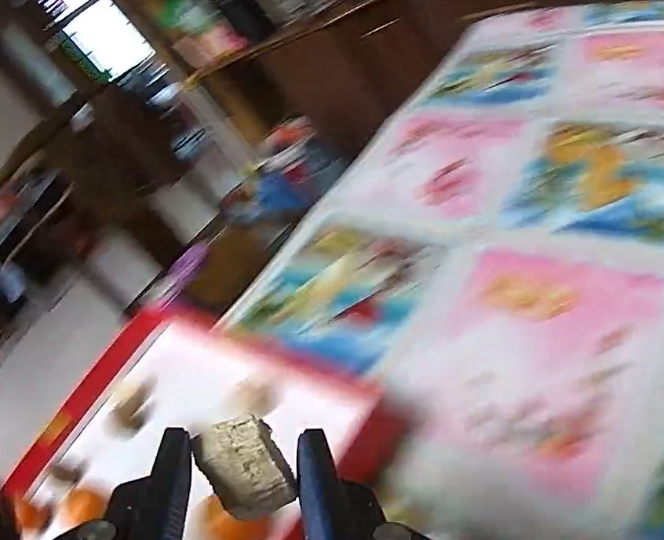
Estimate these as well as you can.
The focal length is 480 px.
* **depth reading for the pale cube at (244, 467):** 110 mm.
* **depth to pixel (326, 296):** 338 mm.
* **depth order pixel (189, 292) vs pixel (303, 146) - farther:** Pixel (303, 146).
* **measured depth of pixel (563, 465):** 179 mm.
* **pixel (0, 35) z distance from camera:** 3538 mm.
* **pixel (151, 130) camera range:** 3559 mm.
